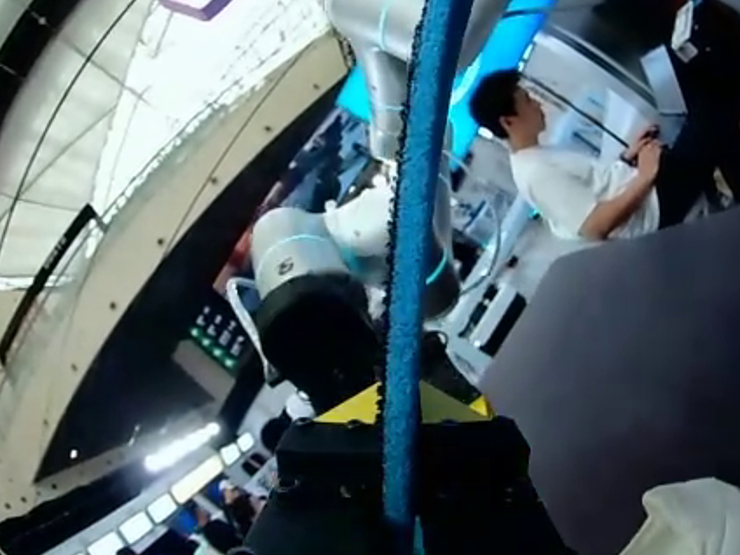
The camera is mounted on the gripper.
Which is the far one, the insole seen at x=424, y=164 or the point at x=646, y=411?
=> The point at x=646, y=411.
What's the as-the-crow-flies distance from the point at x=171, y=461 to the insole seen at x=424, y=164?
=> 763.9 centimetres.
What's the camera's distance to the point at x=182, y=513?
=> 490.8 centimetres.
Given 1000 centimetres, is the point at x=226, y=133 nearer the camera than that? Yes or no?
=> Yes.
